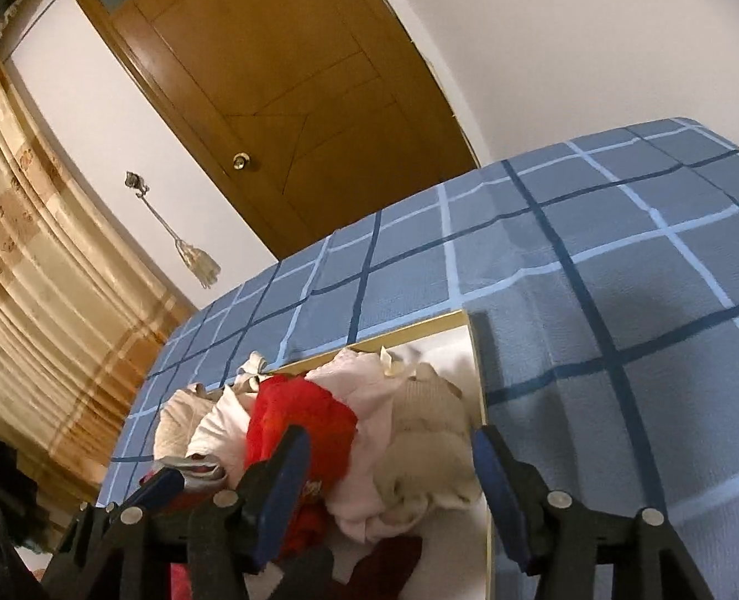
depth from camera for the blue checked bed at 634,306
Answer in a sentence. -> That's 182 mm.
depth from camera for the surface at 434,197
Answer in a sentence. -> That's 464 mm.
depth from camera for the surface at 255,256
Answer in a sentence. -> That's 1330 mm.
depth from camera for the surface at 524,327
Answer in a sentence. -> That's 225 mm.
